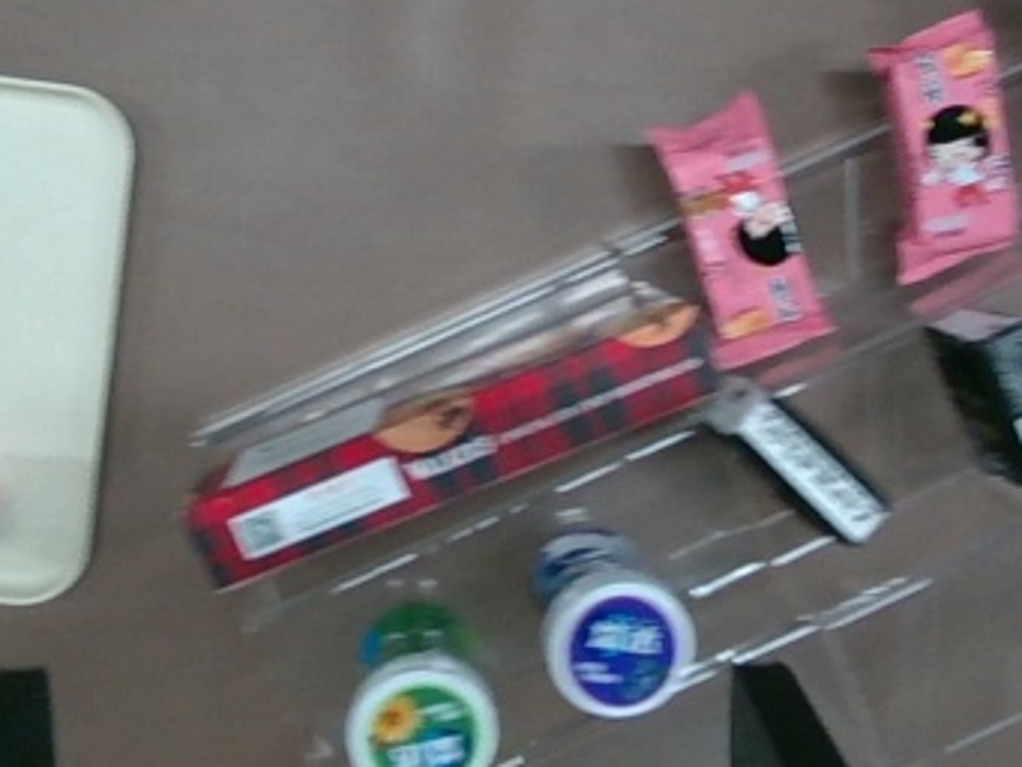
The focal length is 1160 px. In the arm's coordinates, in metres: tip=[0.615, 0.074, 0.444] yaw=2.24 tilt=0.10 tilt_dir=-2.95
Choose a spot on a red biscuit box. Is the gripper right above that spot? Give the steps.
Red biscuit box: pixel (352, 474)
Going straight down, the gripper lands at: (423, 348)
Error right in the picture ≈ -0.030 m
Error up in the picture ≈ -0.043 m
Picture right, in the arm's axes = (cos(yaw), sin(yaw)) = (cos(2.24), sin(2.24)) = (-0.620, 0.784)
Picture up, in the arm's axes = (-sin(yaw), cos(yaw)) = (-0.784, -0.620)
Move = error right × picture right + error up × picture up = -0.030 × (-0.620, 0.784) + (-0.043) × (-0.784, -0.620) = (0.052, 0.003) m
Goal = tip + move = (0.615, 0.074) + (0.052, 0.003) = (0.667, 0.077) m
Distance to move = √(0.052² + 0.003²) = 0.052 m
Lined up (within 0.02 m)? 0.052 ≥ 0.02, so no
